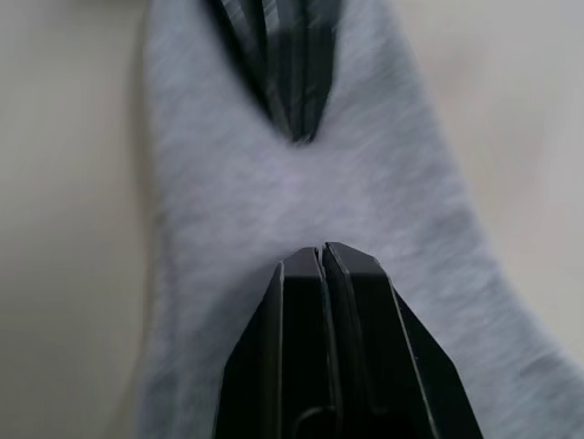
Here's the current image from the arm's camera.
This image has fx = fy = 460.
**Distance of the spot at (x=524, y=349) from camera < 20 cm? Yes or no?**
yes

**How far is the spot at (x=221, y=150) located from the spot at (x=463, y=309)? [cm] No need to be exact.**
6 cm

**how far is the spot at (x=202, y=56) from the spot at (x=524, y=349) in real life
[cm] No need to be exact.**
10 cm

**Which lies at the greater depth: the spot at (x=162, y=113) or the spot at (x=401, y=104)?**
the spot at (x=401, y=104)

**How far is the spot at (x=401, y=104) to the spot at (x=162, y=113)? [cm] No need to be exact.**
6 cm

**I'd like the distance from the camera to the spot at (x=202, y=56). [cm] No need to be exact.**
11 cm

